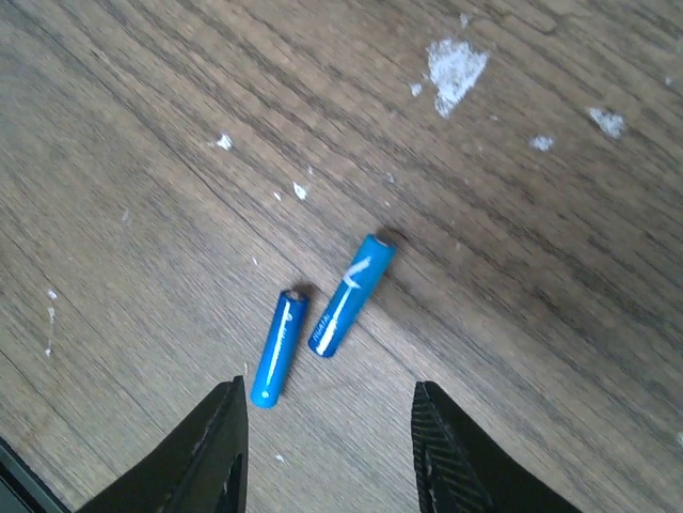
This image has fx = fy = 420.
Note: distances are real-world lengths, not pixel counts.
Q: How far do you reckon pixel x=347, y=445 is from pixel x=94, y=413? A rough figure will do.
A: As the crow flies, pixel x=347, y=445 to pixel x=94, y=413 is 12 cm.
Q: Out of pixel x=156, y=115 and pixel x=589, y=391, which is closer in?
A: Between pixel x=156, y=115 and pixel x=589, y=391, the lens is nearest to pixel x=589, y=391.
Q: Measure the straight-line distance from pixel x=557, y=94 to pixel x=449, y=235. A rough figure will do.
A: The vector from pixel x=557, y=94 to pixel x=449, y=235 has a length of 5 cm.
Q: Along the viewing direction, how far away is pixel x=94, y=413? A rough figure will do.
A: Seen from the camera, pixel x=94, y=413 lies at a depth of 19 cm.
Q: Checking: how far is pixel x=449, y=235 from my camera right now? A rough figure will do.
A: From the lens, pixel x=449, y=235 is about 13 cm away.
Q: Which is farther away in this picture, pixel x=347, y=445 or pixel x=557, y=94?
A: In terms of distance to the camera, between pixel x=347, y=445 and pixel x=557, y=94 the larger belongs to pixel x=347, y=445.
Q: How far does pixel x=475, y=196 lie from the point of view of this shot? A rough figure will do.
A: Along the camera's viewing axis, pixel x=475, y=196 is 12 cm out.
